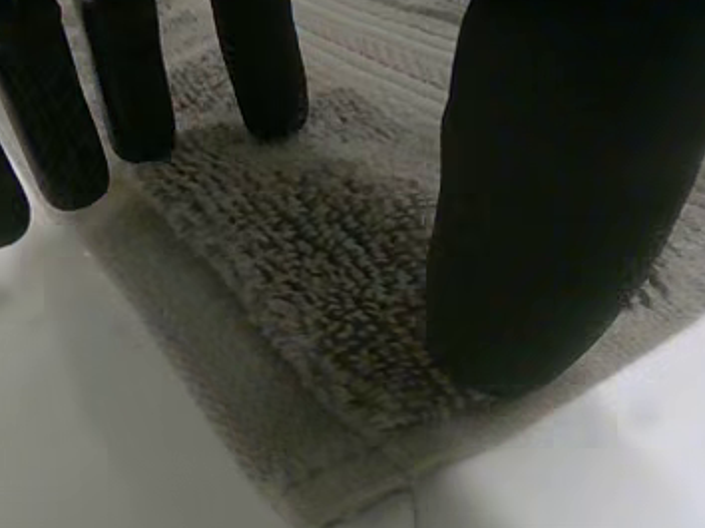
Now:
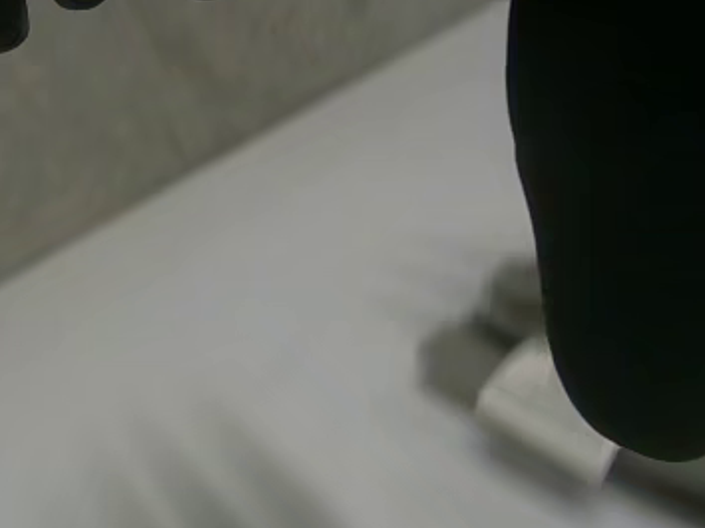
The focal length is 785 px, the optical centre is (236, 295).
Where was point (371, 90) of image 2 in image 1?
out of view
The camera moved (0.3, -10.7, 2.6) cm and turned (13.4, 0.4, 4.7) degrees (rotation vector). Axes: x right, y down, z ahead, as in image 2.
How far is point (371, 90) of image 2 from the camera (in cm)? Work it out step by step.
Same point in image 1: out of view, so can't triangulate
Depth by eye ≈ 70.7 cm
